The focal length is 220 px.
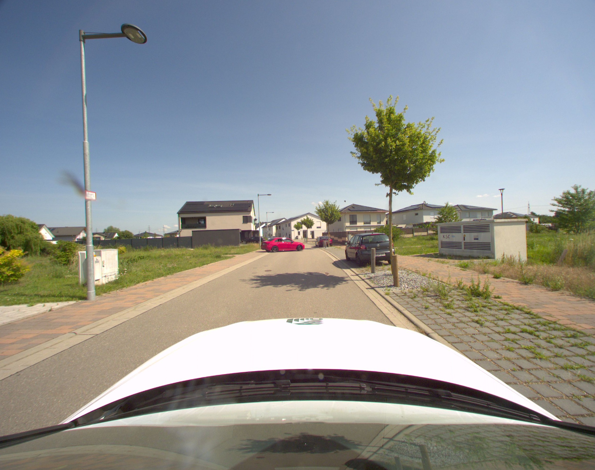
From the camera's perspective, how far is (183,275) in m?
8.60

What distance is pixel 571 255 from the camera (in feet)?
31.1

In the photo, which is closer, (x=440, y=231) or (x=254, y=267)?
(x=254, y=267)

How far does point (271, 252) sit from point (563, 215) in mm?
27652

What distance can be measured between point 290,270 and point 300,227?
180ft

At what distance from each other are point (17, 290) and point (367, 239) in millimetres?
11800

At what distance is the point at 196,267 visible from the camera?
10916 mm

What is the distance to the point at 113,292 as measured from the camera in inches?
236

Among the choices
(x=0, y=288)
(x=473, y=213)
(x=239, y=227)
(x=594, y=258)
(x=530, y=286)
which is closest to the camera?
(x=530, y=286)

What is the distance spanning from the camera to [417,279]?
250 inches

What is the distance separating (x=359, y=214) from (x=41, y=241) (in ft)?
174

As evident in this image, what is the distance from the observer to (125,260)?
32.0ft

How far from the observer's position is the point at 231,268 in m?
10.6

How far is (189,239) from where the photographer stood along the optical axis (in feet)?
130

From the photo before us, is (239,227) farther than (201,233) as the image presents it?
Yes

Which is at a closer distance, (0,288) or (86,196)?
(86,196)

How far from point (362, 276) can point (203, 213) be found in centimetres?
4069

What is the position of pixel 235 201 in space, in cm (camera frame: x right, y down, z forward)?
(-1427, -691, 4773)

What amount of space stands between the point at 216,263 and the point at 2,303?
7.69 meters

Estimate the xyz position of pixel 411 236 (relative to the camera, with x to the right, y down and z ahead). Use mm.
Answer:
(15631, 338, 31660)

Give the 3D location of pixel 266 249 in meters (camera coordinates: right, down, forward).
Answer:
(-3.28, 1.43, 20.85)

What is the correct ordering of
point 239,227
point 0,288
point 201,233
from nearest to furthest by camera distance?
1. point 0,288
2. point 201,233
3. point 239,227

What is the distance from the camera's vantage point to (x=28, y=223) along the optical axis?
108ft
